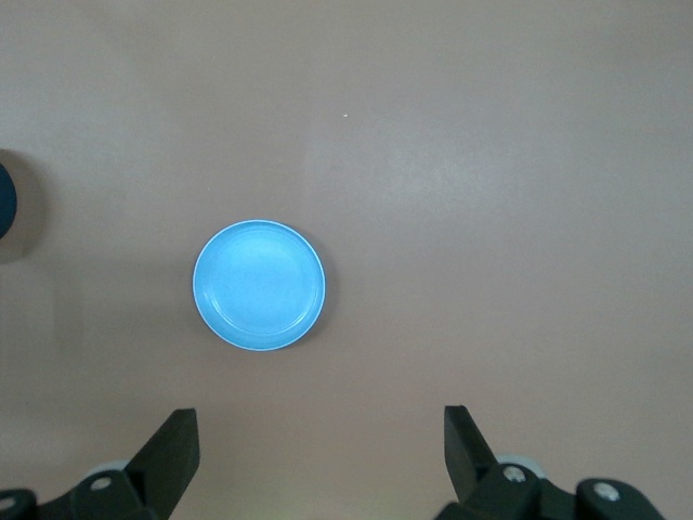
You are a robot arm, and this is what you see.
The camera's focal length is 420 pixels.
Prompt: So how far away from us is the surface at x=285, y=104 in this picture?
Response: around 61.8 centimeters

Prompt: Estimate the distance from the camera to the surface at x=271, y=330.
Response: around 64.5 centimeters

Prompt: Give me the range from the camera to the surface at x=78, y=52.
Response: around 61.3 centimeters

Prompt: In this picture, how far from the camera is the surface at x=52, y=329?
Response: around 65.9 centimeters

